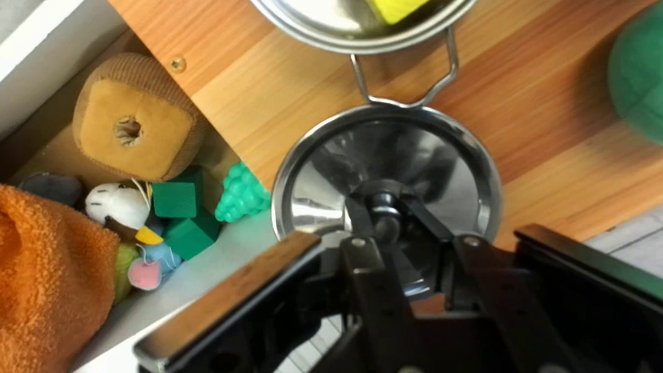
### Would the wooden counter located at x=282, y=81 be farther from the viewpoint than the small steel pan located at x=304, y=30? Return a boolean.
True

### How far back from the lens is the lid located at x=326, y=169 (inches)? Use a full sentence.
The lid located at x=326, y=169 lies at roughly 7.1 inches from the camera.

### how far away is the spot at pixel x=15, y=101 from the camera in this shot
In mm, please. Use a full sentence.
Measured from the camera, the spot at pixel x=15, y=101 is 239 millimeters away.

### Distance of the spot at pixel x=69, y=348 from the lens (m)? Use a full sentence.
Relative to the camera, the spot at pixel x=69, y=348 sits at a depth of 0.243 meters.

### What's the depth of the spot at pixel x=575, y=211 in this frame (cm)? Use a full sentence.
Along the camera's viewing axis, the spot at pixel x=575, y=211 is 19.6 centimeters out.

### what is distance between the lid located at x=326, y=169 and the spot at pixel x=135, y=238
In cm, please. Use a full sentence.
The direct distance between the lid located at x=326, y=169 and the spot at pixel x=135, y=238 works out to 18.0 centimeters.

